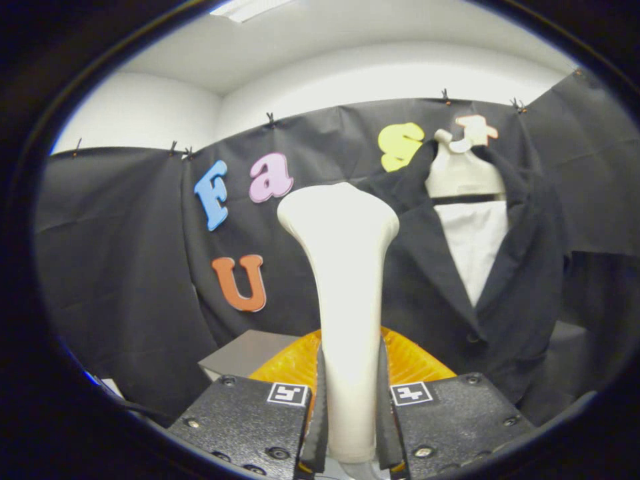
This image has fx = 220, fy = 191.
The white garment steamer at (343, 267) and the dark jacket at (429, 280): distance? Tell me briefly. roughly 6.9 inches
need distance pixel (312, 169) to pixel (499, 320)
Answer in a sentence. It comes to 30.1 inches.
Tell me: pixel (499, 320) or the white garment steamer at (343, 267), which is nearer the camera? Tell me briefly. Closer: the white garment steamer at (343, 267)
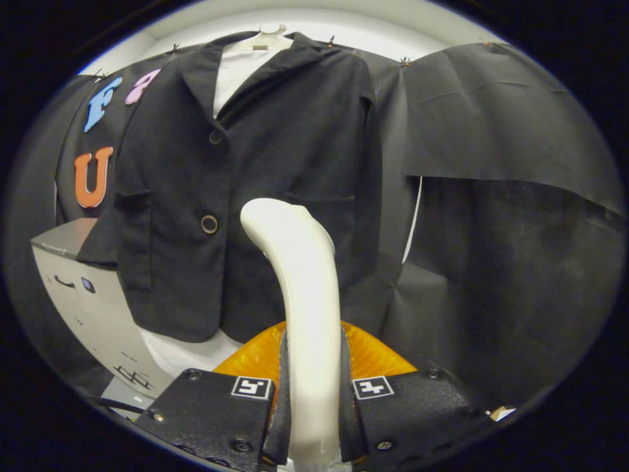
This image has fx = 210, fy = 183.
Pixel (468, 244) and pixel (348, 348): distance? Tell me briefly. roughly 25.3 inches
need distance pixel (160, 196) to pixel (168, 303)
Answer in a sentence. It comes to 6.5 inches.
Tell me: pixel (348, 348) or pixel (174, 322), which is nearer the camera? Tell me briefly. Closer: pixel (348, 348)
